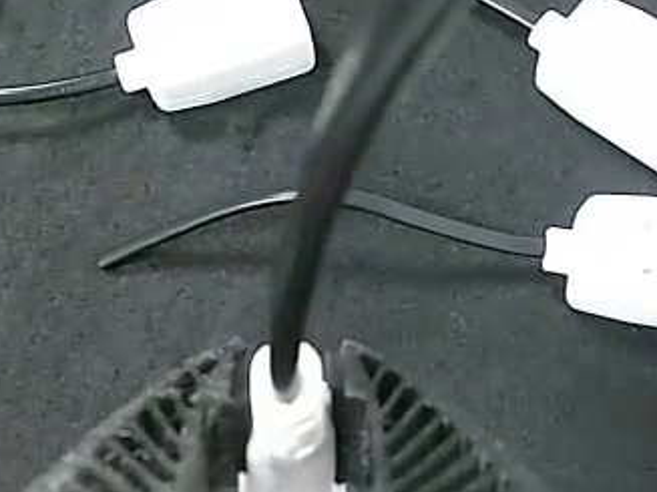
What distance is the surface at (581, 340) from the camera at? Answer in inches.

Somewhere near 9.3 inches.

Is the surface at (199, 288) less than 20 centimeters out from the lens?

no

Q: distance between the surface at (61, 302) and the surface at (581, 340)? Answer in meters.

About 0.141 meters apart.

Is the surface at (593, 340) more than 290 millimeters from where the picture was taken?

no

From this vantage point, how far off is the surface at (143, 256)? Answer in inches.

Roughly 10.1 inches.

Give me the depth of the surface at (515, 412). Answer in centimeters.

Its depth is about 23.2 centimeters.

